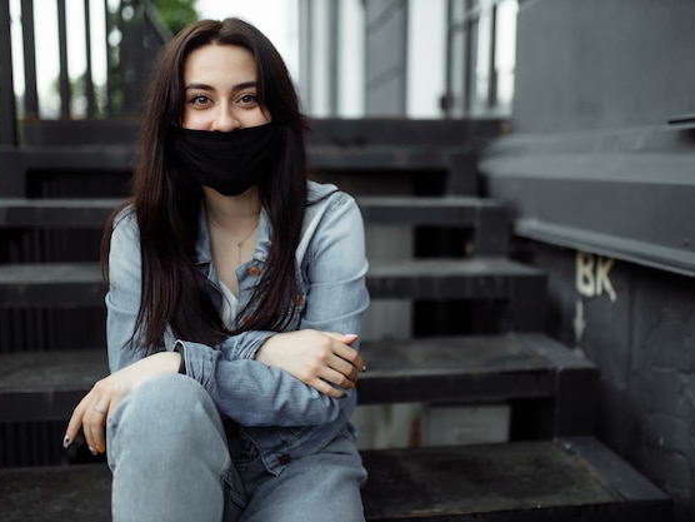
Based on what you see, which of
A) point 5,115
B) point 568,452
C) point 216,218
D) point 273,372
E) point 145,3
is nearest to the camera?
point 273,372

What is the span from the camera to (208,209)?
1827 millimetres

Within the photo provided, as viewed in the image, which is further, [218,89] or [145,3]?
[145,3]

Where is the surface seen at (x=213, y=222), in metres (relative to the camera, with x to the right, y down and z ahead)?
(-0.36, -0.10, 1.84)

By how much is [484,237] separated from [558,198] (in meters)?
0.48

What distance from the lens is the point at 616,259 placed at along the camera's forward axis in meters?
2.29

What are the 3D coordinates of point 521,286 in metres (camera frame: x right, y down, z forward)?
(0.67, 0.10, 2.61)

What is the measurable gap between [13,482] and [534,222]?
2.11 m

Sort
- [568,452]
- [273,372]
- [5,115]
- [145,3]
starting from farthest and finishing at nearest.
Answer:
[145,3] > [5,115] > [568,452] > [273,372]

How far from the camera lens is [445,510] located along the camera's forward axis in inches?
71.1

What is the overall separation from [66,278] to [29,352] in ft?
0.94

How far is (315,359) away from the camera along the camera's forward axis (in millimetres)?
1507

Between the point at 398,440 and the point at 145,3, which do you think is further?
the point at 145,3

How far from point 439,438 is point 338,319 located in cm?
132

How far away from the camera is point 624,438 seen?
7.46 feet

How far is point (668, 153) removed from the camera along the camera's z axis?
6.75 feet

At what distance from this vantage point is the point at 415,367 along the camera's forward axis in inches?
88.7

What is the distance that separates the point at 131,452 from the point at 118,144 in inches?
97.7

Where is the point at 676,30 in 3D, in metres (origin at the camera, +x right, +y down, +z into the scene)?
(1.00, -0.70, 2.07)

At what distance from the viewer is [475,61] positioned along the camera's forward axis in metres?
5.05

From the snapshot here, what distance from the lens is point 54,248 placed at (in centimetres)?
299

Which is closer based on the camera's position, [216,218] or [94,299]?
[216,218]

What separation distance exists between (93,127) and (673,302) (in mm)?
2760
